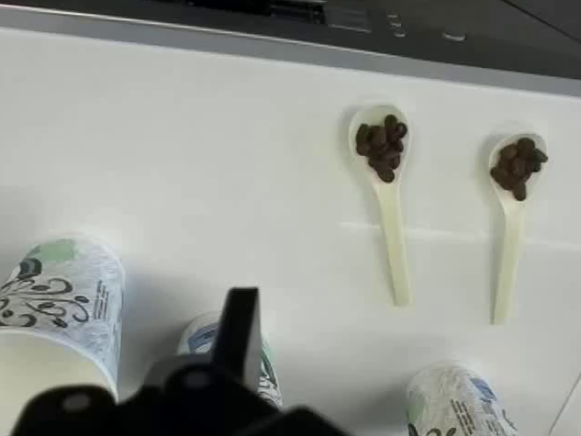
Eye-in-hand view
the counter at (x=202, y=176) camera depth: 39.7 cm
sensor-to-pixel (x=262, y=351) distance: 43.8 cm
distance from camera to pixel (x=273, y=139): 38.8 cm
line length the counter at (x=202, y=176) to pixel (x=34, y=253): 10.6 cm
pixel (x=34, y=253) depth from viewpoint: 39.4 cm
